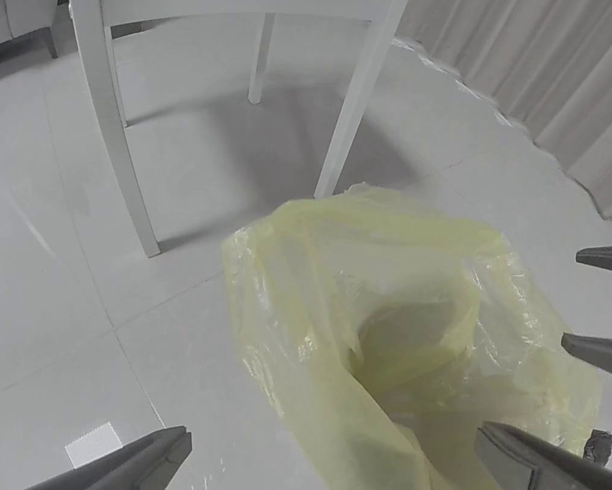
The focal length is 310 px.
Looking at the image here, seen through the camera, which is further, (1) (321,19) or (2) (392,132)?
(1) (321,19)

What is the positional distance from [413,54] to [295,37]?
0.582 meters

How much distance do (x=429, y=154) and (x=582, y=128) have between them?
2.430ft

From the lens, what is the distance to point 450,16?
1109 millimetres

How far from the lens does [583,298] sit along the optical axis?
2.135ft

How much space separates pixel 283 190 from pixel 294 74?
514 millimetres

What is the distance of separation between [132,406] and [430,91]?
1298 mm

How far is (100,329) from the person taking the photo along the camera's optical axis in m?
0.408

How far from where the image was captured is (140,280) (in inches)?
18.30

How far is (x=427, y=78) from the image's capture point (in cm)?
116.3

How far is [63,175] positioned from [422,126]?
37.33 inches

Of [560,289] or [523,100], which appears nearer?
[560,289]

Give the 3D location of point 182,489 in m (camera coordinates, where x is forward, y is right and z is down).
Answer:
(0.314, -0.163, 0.306)

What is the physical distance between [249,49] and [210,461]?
1.147 meters

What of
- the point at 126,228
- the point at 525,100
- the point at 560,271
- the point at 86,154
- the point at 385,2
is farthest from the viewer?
the point at 525,100

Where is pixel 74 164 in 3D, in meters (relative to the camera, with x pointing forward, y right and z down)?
(0.569, -0.486, -0.177)

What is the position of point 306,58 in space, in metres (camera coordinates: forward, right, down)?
(1.011, -0.006, -0.650)

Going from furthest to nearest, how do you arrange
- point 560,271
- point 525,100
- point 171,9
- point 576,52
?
point 525,100, point 576,52, point 560,271, point 171,9

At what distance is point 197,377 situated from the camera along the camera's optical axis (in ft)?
1.321

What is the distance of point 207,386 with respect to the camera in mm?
398

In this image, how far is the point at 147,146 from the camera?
631 mm

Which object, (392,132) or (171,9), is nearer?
(171,9)

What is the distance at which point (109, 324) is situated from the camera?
0.415 m
